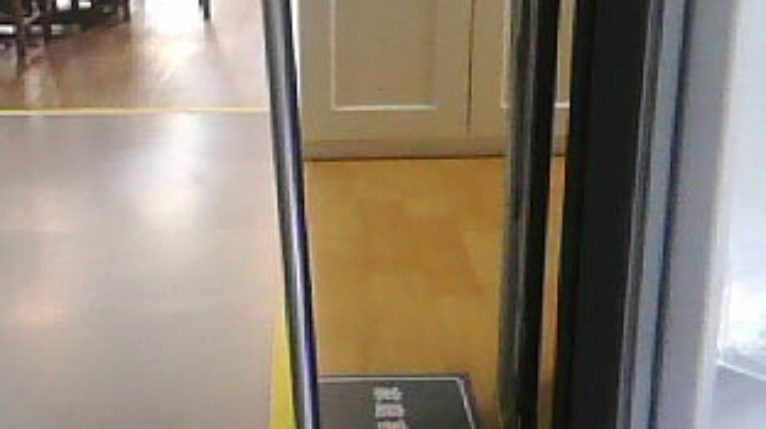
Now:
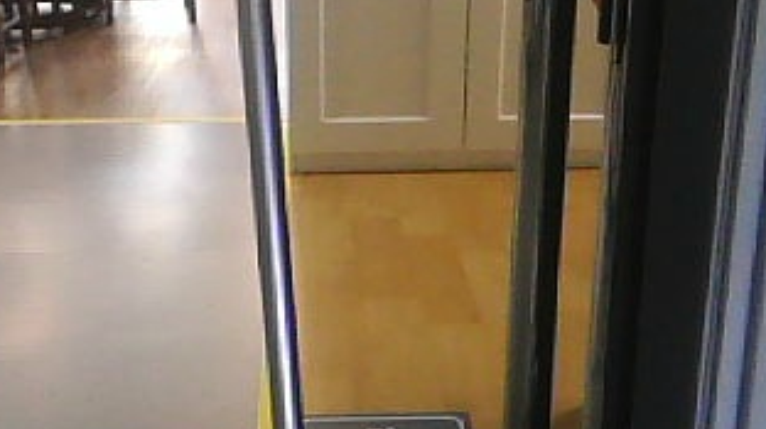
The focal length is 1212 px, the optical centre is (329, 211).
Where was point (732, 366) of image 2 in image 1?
[657, 251]
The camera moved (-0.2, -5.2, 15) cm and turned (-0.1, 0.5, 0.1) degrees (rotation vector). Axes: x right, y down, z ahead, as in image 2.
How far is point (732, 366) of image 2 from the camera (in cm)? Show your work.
Match in image 1: (657, 251)
Lens distortion: small
Without the rotation = (657, 251) rotated by (0.1, -0.5, -0.1) degrees = (646, 248)
Disparity in y = 248 − 366 = -118 px
Pixels from centre = 248 − 211 = 37 px
Depth = (focal length × move down − pixels from centre × move ahead) / disparity = (1212 × (-5.2) − 37 × 15) / (-118) = (-6302.4 − 555) / (-118) = -6857.4 / (-118) = 58.1 cm
